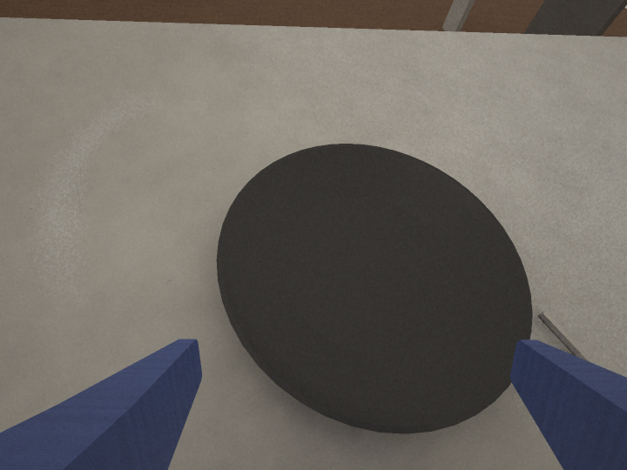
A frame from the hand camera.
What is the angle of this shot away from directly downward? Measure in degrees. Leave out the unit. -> 34
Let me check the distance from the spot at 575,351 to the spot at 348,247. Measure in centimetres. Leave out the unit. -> 14.3
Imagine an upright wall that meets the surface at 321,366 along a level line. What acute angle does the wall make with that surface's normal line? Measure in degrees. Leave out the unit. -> 26
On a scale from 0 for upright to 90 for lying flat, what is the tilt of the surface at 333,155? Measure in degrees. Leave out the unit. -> 60
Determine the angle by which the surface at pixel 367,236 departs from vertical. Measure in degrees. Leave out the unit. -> 90
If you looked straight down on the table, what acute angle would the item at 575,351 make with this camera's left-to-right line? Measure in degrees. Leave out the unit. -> 59
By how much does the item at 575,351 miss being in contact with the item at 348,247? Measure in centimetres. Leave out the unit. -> 2.3
